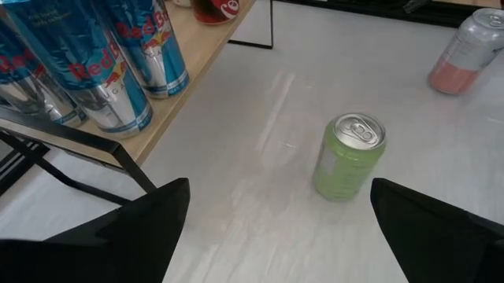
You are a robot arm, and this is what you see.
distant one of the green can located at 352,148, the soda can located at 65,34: green can
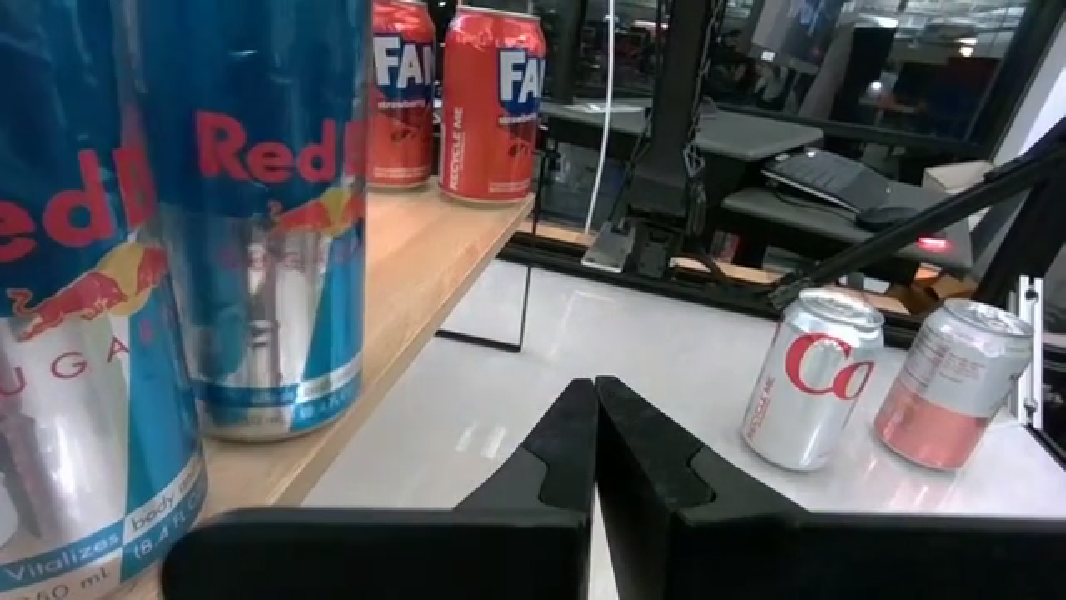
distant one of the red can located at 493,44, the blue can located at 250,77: red can
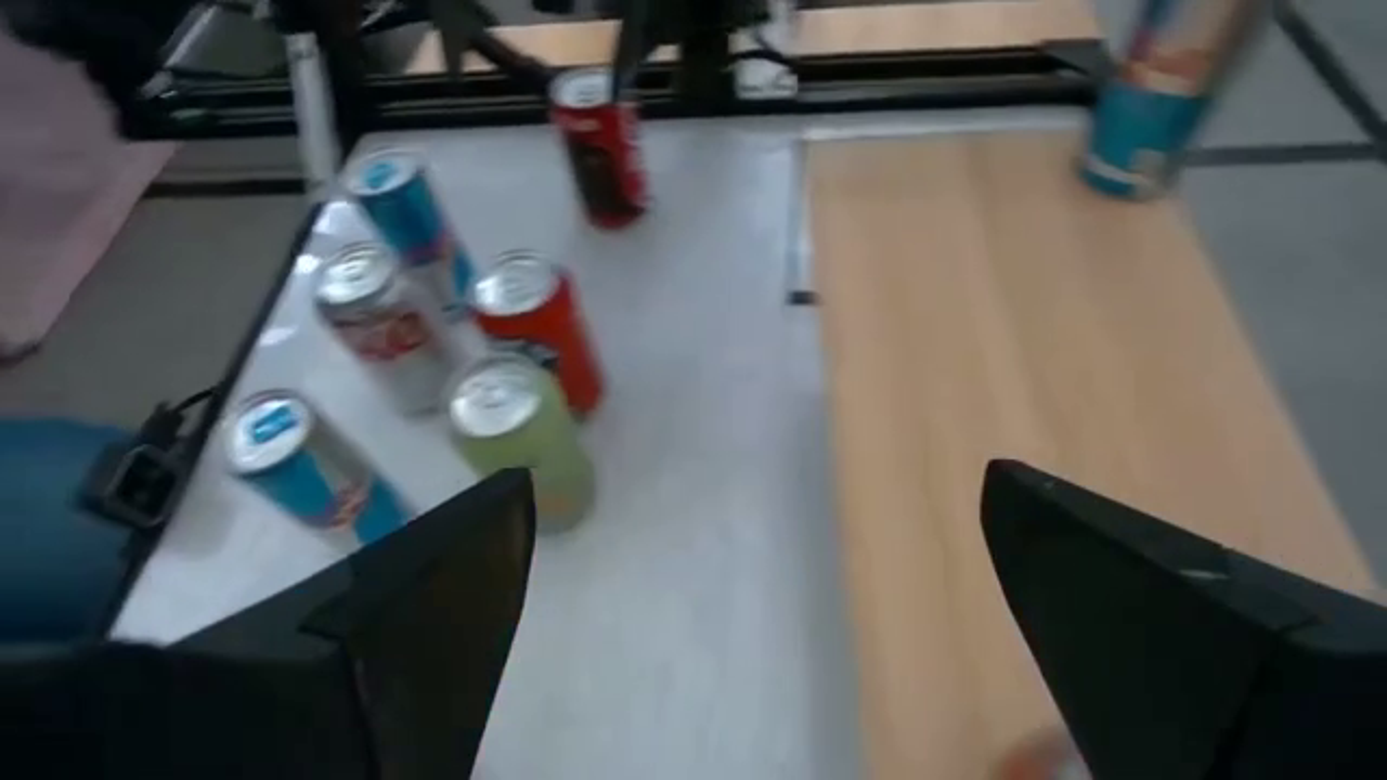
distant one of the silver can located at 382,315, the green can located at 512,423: silver can
